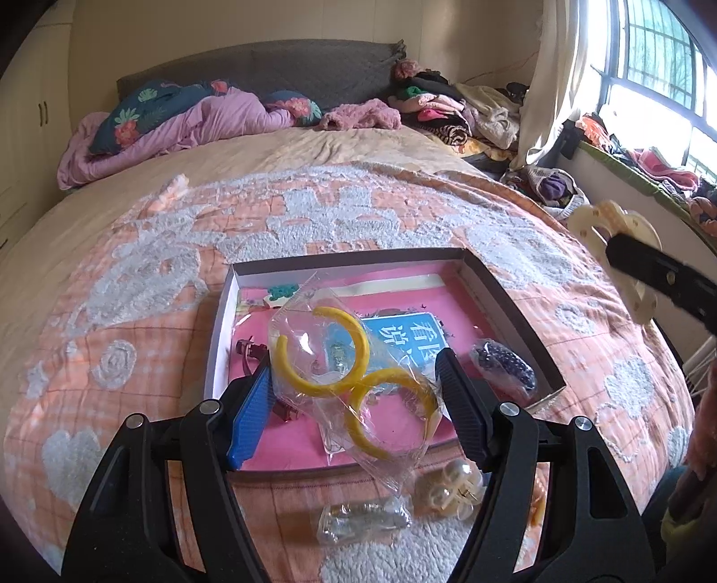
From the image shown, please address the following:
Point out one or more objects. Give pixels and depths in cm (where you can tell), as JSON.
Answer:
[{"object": "orange blanket", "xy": [134, 315], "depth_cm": 25.9}, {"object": "shallow cardboard box", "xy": [501, 291], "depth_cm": 29.0}, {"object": "clear plastic bag", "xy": [313, 315]}, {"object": "blue card", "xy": [403, 332], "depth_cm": 27.5}]

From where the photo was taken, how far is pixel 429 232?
44.9 cm

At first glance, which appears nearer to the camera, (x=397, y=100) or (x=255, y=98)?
(x=255, y=98)

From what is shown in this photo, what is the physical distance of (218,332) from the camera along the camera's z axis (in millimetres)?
227

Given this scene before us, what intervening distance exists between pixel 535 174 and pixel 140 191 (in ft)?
6.036

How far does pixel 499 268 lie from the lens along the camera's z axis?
14.89 inches

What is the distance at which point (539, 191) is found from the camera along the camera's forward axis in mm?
1197

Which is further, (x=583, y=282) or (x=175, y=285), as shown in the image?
(x=583, y=282)

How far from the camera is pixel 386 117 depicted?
3.993ft

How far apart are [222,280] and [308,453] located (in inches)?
9.23

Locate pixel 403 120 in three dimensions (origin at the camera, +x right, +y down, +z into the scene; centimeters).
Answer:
(29.0, -102.9, 149.3)

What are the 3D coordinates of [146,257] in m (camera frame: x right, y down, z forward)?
(-0.344, -0.046, 0.353)

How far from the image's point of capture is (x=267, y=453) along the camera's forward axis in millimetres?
176

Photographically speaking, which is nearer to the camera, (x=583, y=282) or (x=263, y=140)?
(x=583, y=282)

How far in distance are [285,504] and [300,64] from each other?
6.776 feet

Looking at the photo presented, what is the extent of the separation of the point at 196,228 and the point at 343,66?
173.1 centimetres

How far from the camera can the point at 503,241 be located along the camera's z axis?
45.2 cm

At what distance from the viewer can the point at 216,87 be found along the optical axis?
1.164 metres
